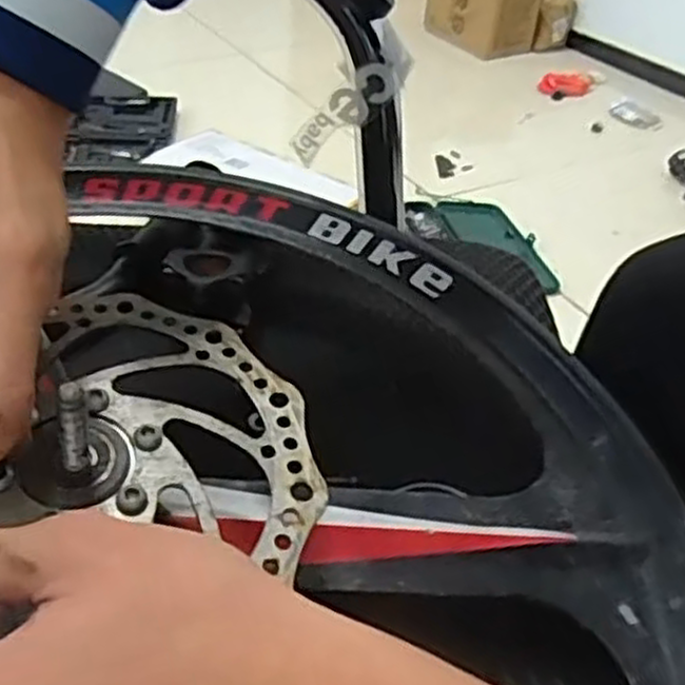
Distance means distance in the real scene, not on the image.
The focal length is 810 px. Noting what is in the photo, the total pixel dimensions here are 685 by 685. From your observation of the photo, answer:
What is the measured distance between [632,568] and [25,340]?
21.7 centimetres

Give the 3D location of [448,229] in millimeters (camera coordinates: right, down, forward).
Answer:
(168, -190, 1357)

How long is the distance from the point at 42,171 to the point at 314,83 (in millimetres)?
1794

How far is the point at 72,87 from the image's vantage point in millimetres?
273

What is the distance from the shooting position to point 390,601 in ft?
0.93

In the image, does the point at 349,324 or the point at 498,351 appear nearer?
the point at 498,351

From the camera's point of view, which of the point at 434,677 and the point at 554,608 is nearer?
the point at 434,677

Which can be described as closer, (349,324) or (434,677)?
(434,677)

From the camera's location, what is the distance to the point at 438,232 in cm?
135.3

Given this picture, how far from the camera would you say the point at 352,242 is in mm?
407

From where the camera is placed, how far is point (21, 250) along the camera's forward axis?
224 millimetres

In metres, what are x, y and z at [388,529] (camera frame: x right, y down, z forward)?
(0.014, 0.062, 0.294)

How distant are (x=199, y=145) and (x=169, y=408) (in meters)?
1.16

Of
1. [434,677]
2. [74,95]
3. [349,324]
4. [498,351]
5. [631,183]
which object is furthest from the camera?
[631,183]

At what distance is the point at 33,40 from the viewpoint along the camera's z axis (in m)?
0.25

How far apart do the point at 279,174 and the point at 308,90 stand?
72.5 centimetres

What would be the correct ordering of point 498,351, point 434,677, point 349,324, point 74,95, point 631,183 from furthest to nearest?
point 631,183
point 349,324
point 498,351
point 74,95
point 434,677

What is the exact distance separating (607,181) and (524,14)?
660 mm

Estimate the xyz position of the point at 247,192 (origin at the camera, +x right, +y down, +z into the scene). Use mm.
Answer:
(-50, -79, 418)

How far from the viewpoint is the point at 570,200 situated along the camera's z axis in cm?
149.8

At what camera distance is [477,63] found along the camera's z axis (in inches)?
80.96

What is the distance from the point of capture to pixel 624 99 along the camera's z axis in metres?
1.80

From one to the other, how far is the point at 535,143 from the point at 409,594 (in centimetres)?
151.1
